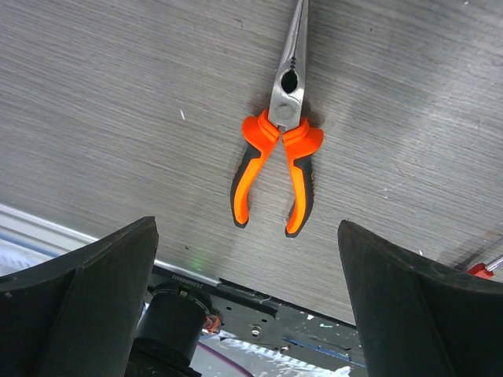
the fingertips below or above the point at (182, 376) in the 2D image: Above
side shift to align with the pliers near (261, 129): Right: 0.7 centimetres
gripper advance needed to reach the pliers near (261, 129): 5.4 centimetres
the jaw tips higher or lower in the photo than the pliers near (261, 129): Lower
